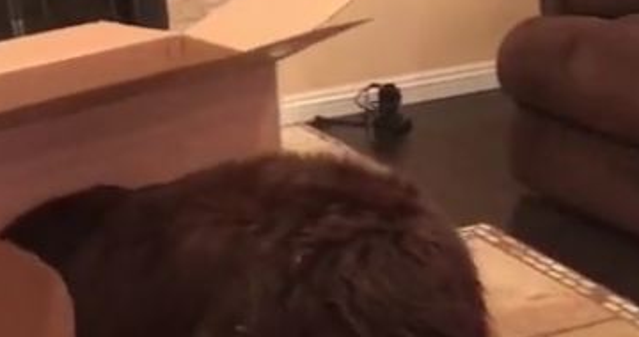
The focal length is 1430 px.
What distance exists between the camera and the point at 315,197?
1867 mm

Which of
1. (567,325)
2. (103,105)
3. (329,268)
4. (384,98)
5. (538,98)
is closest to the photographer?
(329,268)

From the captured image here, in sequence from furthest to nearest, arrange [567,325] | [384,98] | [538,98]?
1. [384,98]
2. [538,98]
3. [567,325]

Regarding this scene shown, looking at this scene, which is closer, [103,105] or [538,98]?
[103,105]

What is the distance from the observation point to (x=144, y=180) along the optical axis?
2224mm

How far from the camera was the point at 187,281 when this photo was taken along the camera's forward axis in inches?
73.2

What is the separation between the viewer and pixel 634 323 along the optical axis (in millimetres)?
2838

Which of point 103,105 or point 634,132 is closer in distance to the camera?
point 103,105

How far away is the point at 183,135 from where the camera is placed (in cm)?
226

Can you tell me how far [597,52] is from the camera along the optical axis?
10.4ft

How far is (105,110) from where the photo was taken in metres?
2.15

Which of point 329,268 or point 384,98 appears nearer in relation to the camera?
point 329,268

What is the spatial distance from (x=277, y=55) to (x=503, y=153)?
6.08 ft

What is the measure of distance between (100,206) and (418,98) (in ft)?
8.53

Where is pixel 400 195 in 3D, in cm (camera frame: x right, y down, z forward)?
(11, 4, 188)

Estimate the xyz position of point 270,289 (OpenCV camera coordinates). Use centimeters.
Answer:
(-6, 15, 178)

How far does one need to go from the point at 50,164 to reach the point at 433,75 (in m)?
2.62

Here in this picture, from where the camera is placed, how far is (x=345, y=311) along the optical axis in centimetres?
175

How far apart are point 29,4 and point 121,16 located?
0.93 feet

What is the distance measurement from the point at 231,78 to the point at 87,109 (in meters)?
0.27

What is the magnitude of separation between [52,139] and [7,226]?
0.14 metres

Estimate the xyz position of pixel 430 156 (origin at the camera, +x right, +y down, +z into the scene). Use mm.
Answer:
(309, -32, 3982)

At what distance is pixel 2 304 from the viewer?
203 cm
